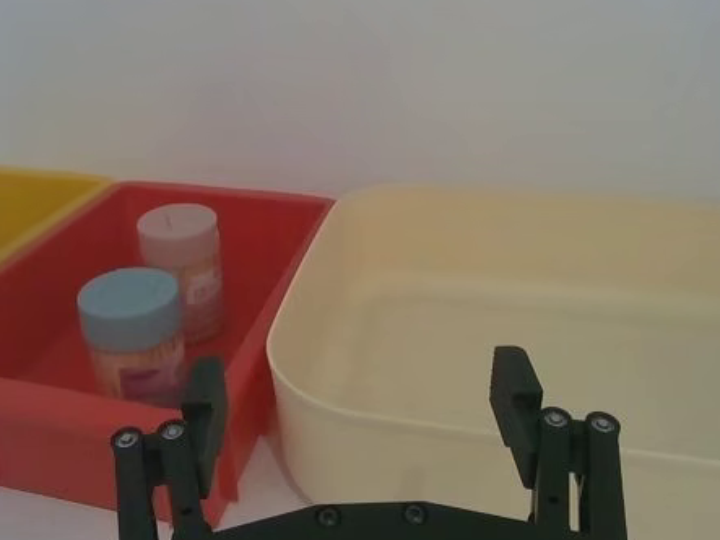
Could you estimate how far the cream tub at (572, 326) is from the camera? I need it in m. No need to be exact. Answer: The cream tub at (572, 326) sits about 0.45 m away.
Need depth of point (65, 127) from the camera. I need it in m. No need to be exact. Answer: The depth is 0.56 m.
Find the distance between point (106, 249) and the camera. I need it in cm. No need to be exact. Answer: Roughly 46 cm.
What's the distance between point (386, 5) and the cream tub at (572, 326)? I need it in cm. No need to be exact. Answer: Just about 27 cm.
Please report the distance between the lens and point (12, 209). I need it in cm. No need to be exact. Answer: I'd estimate 51 cm.
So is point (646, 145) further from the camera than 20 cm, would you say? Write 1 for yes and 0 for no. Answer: 1
